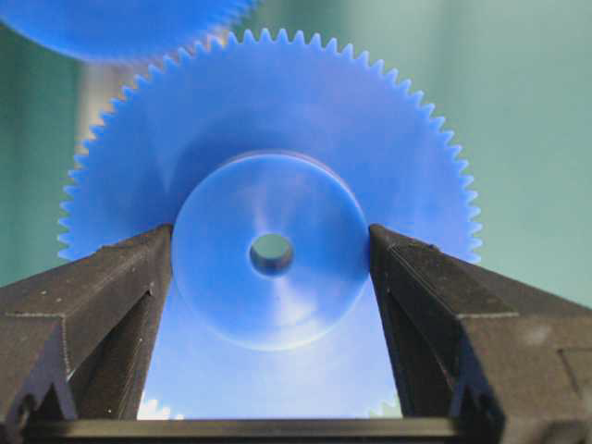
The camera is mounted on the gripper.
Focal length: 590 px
The scene depth at the spot at 162,229 is 15.9 centimeters.
The range from the camera to the spot at 34,30 is 26.5 centimeters.
The estimated depth of the spot at 112,282 from the camera is 12.0 centimeters.
